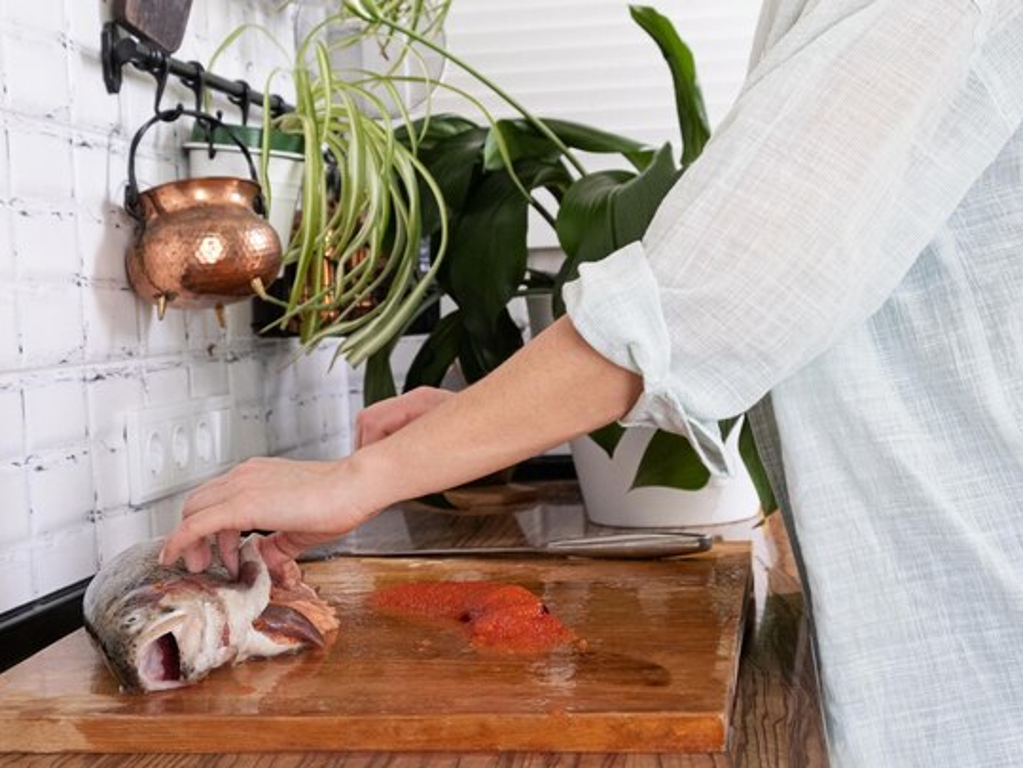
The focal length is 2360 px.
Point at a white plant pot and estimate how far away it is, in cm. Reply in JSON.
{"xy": [656, 497], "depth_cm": 231.5}
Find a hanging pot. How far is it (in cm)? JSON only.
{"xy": [197, 236], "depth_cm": 202.7}
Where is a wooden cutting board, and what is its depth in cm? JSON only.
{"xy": [415, 674], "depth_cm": 164.5}
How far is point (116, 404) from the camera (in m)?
2.040
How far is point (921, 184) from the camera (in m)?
1.478
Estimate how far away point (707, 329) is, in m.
1.465
